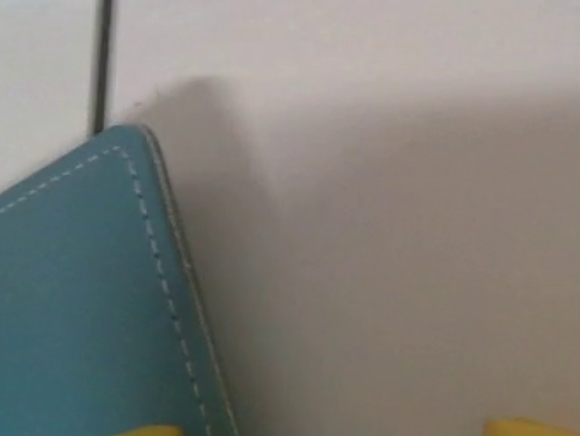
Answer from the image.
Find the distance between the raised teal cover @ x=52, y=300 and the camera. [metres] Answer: 0.11 m
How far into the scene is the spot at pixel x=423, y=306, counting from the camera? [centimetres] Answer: 10 cm
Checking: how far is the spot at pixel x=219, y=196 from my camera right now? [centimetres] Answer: 11 cm
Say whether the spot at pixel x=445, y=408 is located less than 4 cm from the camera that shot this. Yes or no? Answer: no
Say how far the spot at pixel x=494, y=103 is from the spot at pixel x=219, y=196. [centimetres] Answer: 5 cm
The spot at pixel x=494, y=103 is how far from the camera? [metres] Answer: 0.10 m
